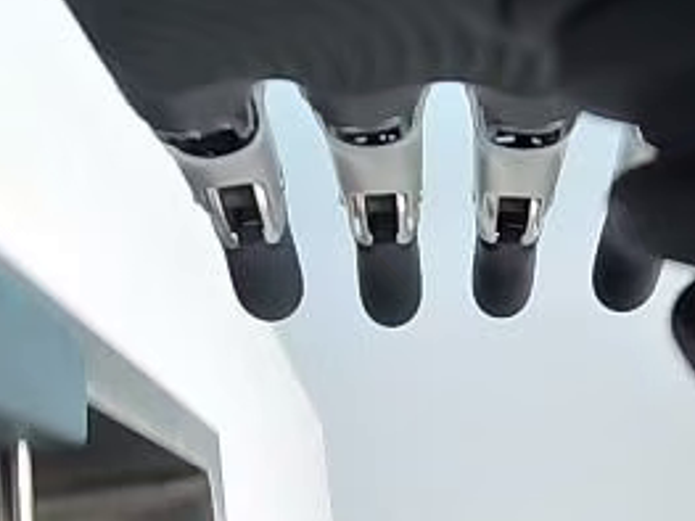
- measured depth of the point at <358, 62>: 78 mm.
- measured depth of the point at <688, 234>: 57 mm.
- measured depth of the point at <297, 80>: 83 mm.
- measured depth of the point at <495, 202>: 155 mm.
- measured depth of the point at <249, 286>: 171 mm.
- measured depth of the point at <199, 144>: 126 mm.
